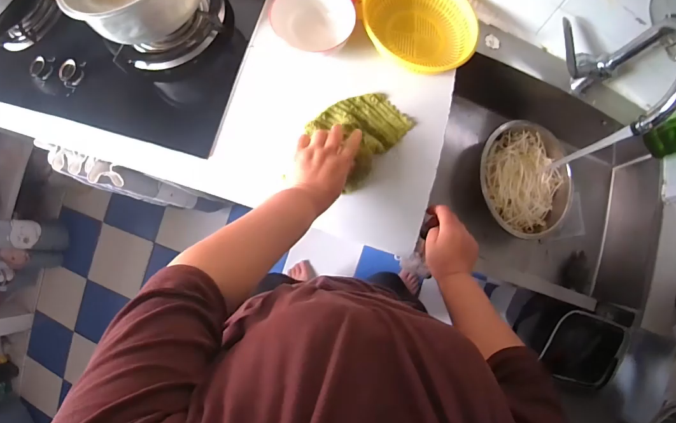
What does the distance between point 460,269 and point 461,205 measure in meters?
0.365

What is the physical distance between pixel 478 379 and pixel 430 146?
1.384 ft

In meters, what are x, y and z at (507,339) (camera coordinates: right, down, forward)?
(0.231, 0.162, 0.464)

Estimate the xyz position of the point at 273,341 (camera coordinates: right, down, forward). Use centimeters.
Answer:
(-4.3, 9.4, 27.0)

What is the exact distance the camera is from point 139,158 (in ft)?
2.059

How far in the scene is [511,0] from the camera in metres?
0.596

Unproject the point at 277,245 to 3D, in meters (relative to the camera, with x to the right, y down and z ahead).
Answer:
(-0.071, 0.040, 0.463)

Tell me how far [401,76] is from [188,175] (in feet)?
1.269

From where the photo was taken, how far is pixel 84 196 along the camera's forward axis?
1.297m

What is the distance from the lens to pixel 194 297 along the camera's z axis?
0.338 meters

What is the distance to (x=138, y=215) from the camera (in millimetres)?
1306

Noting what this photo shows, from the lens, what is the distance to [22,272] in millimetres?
1170

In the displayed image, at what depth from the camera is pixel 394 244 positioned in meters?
0.620

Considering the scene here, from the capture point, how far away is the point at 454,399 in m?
0.245

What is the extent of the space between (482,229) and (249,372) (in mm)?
739

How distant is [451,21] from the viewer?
0.643 m

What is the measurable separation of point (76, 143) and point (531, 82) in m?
0.972
